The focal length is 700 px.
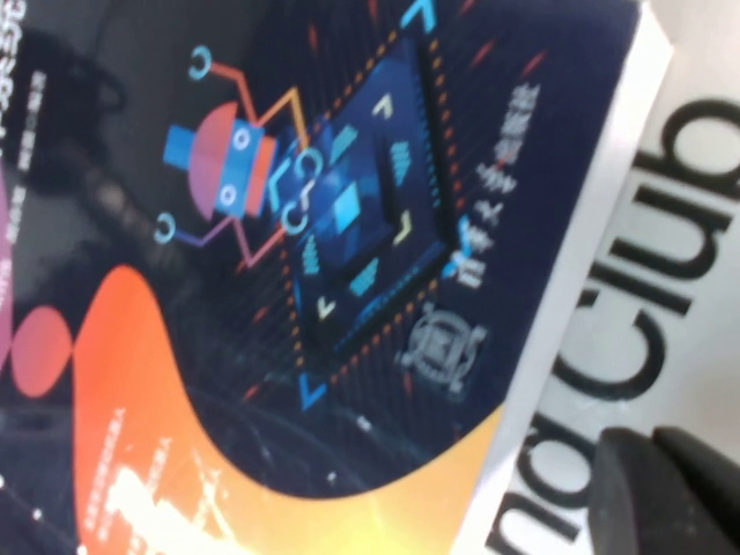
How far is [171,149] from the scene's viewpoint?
6.20 inches

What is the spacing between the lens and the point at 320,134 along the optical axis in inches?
5.56

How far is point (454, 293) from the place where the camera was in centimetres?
13.8

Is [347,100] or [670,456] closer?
[670,456]

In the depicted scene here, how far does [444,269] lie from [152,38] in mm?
83

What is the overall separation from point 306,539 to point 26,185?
0.363 feet

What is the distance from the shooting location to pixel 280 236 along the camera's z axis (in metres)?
0.149

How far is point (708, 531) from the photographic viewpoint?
0.276ft

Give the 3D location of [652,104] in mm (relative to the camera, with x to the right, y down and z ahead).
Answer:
(52, -34, 128)

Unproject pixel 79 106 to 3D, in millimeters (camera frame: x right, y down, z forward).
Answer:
(-68, -44, 166)

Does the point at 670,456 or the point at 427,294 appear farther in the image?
the point at 427,294

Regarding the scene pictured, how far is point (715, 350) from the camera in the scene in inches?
4.88

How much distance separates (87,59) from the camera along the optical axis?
0.163m

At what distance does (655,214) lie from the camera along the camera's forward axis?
12.8 centimetres

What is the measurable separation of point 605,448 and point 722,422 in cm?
2.6

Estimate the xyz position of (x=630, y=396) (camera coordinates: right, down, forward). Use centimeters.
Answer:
(4.9, 1.9, 13.1)

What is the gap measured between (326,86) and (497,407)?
0.073 metres

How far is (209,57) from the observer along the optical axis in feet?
0.490

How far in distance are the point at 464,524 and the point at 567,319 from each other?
4.8 cm

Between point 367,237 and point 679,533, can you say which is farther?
point 367,237

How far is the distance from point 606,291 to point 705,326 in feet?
0.058
